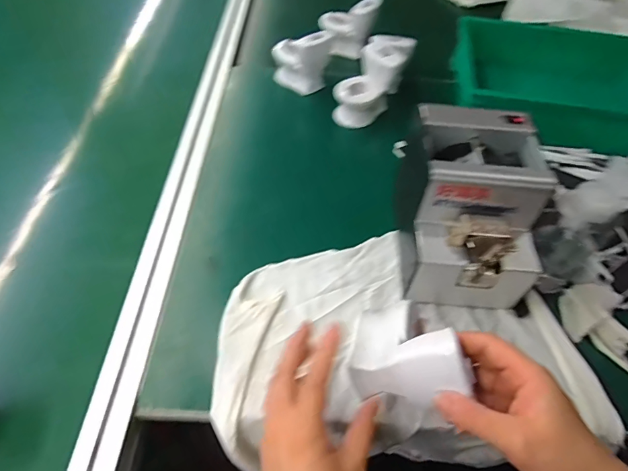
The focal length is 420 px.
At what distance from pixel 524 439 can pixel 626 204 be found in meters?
0.370

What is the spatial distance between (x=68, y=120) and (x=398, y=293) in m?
1.682

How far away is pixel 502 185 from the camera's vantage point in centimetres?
41.5

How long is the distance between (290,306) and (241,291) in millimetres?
56

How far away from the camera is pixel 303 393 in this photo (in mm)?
308

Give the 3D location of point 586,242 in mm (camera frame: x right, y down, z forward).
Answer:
(323, 8, 502)

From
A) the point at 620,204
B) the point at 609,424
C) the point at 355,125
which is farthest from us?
the point at 355,125

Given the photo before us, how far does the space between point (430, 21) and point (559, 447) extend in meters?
0.932

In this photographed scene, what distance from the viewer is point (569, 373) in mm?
430

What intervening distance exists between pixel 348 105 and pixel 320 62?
92mm

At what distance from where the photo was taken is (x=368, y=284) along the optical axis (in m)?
0.487

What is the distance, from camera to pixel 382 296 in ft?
1.603

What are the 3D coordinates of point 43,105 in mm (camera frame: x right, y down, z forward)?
(-1019, -487, 1595)

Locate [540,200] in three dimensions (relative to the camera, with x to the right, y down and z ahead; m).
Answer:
(0.231, -0.035, 0.432)

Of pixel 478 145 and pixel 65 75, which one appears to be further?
pixel 65 75

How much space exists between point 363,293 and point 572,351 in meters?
0.223

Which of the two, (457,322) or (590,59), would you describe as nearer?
(457,322)

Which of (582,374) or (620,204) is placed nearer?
(582,374)

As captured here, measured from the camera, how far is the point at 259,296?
1.548 ft

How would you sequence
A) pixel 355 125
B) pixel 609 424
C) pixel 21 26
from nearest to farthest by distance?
pixel 609 424 → pixel 355 125 → pixel 21 26

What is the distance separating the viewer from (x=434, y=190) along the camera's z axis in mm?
419

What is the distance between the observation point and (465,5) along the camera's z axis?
3.026 ft

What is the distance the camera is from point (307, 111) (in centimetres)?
70.3
